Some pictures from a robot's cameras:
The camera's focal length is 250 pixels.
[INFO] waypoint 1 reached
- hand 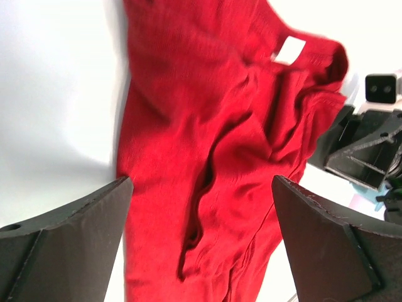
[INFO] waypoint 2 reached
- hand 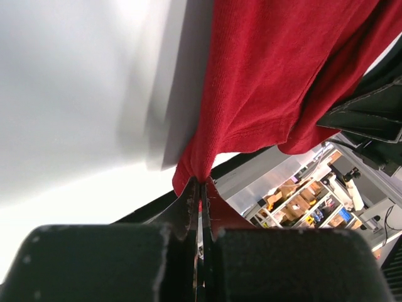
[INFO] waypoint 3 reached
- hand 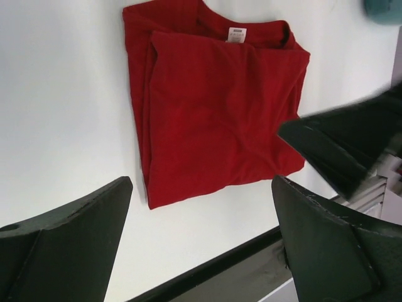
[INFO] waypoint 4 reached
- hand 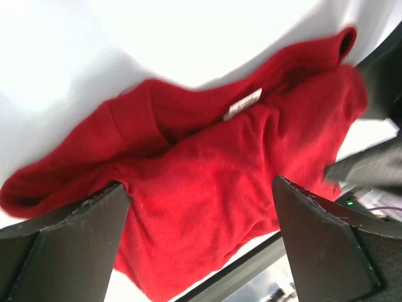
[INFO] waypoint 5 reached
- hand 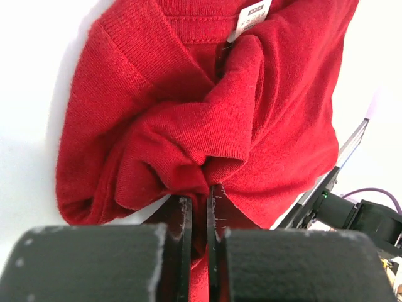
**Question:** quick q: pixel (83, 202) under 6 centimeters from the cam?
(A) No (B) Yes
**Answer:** A

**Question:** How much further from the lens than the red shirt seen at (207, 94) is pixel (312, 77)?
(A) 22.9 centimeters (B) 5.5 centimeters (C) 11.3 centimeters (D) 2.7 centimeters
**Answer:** B

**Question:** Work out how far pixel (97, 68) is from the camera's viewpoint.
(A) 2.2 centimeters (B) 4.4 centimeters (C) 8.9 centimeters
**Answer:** C

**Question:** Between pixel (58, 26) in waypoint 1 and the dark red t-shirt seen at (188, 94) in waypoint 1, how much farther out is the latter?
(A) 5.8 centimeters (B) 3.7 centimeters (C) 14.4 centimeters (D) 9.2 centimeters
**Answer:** B

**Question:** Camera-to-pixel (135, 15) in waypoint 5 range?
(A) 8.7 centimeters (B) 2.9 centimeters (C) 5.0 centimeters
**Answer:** A

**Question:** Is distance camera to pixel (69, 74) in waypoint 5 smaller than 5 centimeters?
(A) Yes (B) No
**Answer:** B

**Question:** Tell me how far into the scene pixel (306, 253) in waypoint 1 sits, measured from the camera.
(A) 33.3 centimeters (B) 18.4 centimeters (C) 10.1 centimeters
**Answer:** C

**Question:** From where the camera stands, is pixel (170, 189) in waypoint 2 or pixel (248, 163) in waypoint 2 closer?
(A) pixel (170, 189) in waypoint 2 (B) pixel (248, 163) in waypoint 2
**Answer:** A

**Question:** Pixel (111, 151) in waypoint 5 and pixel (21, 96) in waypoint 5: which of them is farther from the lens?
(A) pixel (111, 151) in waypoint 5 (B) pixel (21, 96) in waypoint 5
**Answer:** A

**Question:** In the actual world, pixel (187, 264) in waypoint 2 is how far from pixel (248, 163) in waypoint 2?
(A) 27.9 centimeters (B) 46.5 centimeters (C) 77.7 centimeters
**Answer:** A

